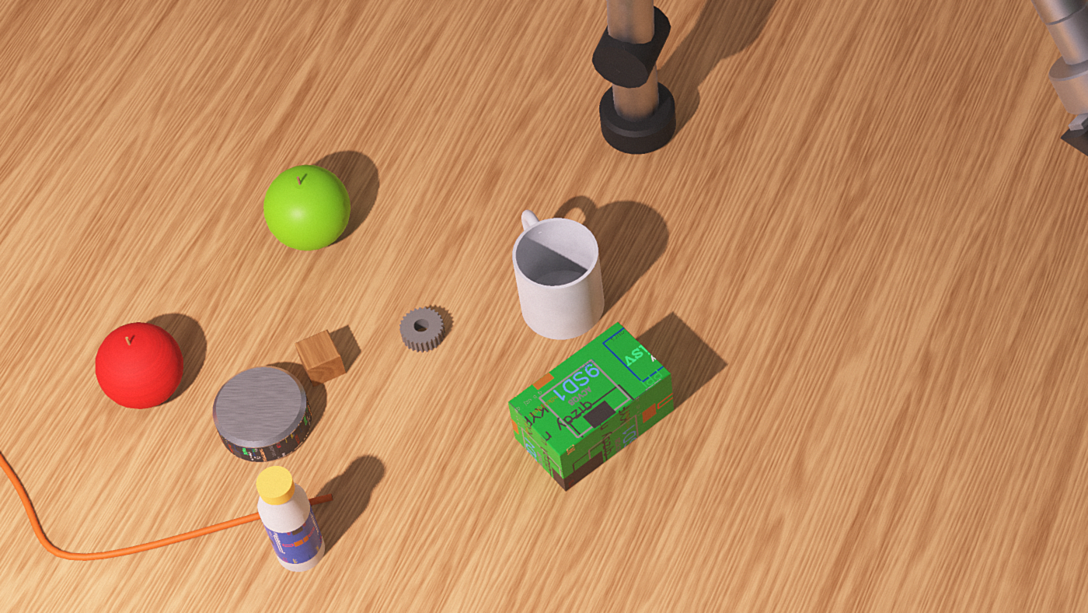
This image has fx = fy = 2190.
Q: Report the depth value at the can near (x=262, y=414). (in m) A rough figure will do. Answer in JSON.
A: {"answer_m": 1.9}
Q: From this vantage point, how far off is the bottle near (x=289, y=520) (m)? A rough figure will do. Answer in JSON.
A: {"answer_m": 1.8}
Q: If you stretched a string from the bottle near (x=289, y=520) straight to the box near (x=591, y=405), how long would it be (m)? A rough figure will do. Answer in JSON.
A: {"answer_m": 0.3}
Q: From the camera, how far is the block near (x=320, y=358) (m)? A rough figure will do. Answer in JSON.
A: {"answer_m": 2.0}
Q: the depth at the box near (x=591, y=405) (m)? A rough figure will do. Answer in JSON.
A: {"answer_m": 1.9}
